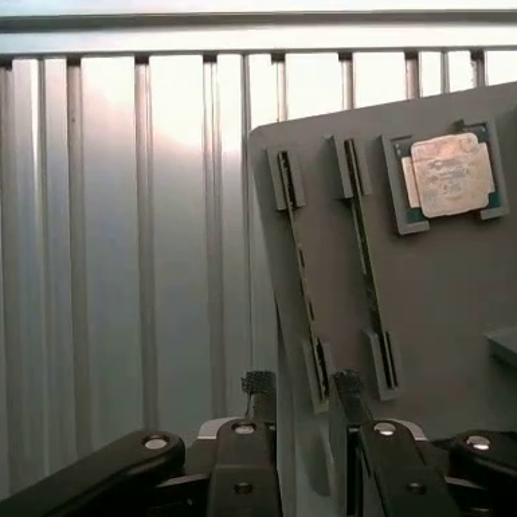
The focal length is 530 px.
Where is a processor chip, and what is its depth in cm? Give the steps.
Position in the image: (454, 180)
Opposite edges: (446, 135), (460, 212)
Apparent size = √((460 - 446)² + (212 - 135)²) = 78 px
Real size ≈ 4.3 cm
Depth = focal length × real size / apparent size = 530 × 4.3 / 78 = 29.2 cm
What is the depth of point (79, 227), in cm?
30.8
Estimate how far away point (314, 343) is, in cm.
29.2
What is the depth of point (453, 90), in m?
0.32
